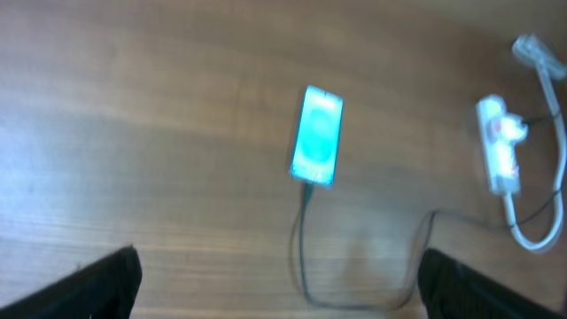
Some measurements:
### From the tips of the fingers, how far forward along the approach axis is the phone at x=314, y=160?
~31.1 cm.

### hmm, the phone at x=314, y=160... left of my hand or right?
Right.

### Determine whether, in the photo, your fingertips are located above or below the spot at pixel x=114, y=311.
Above.

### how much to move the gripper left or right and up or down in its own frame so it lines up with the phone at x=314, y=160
4.4 cm right / 11.5 cm down.

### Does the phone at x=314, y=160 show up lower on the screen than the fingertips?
No.

